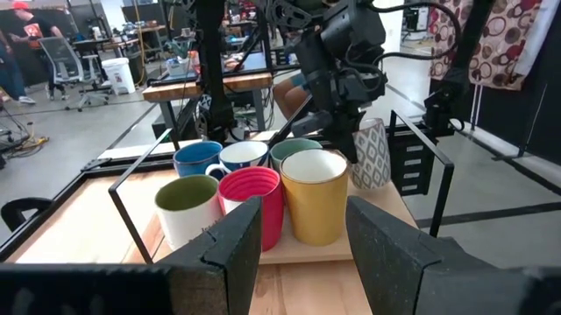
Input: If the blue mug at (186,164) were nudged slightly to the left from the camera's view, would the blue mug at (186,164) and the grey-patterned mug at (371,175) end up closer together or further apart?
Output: Further apart
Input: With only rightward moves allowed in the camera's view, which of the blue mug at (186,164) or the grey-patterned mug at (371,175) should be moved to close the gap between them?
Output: The blue mug
